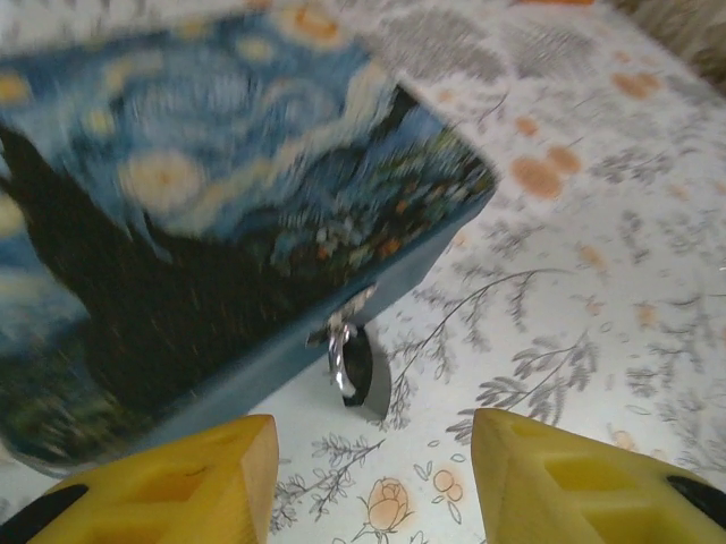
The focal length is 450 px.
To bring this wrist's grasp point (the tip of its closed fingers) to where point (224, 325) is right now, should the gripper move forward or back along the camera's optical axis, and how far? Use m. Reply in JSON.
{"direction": "forward", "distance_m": 0.023}

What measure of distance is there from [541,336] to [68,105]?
0.760 ft

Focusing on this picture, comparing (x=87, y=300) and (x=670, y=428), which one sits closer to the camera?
(x=87, y=300)

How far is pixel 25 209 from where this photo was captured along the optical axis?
0.387 ft

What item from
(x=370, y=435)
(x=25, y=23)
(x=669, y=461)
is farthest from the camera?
(x=25, y=23)

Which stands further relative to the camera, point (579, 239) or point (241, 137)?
point (579, 239)

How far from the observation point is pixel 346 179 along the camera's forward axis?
0.154 metres

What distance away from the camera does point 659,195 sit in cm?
34.5

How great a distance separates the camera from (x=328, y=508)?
167mm

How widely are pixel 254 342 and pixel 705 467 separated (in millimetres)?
241

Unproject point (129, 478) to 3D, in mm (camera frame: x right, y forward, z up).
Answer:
(-35, 67, -31)

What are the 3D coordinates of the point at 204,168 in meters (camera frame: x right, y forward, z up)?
(-0.050, 0.142, 0.033)

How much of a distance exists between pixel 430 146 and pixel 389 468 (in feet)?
0.429

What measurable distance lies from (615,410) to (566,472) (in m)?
0.189

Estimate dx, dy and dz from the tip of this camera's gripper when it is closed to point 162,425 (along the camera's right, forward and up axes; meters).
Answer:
(-0.047, 0.008, -0.001)

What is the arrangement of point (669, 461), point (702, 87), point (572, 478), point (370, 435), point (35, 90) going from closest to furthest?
point (572, 478)
point (35, 90)
point (370, 435)
point (669, 461)
point (702, 87)

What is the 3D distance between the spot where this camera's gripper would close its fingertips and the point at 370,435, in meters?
0.099

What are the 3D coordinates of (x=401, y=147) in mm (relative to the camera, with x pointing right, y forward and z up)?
(16, 170, 47)

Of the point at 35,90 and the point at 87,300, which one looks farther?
the point at 35,90

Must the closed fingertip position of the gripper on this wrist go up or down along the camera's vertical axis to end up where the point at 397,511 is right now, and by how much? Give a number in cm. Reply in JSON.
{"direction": "down", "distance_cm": 5.9}

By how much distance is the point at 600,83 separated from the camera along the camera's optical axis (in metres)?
0.425

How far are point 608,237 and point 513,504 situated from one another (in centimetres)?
28.1

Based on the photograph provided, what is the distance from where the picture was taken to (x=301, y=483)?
0.554 feet

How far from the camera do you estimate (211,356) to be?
11.0 centimetres

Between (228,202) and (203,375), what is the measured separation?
0.181 ft

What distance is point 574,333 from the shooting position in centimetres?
24.6

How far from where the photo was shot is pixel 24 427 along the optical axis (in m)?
0.092
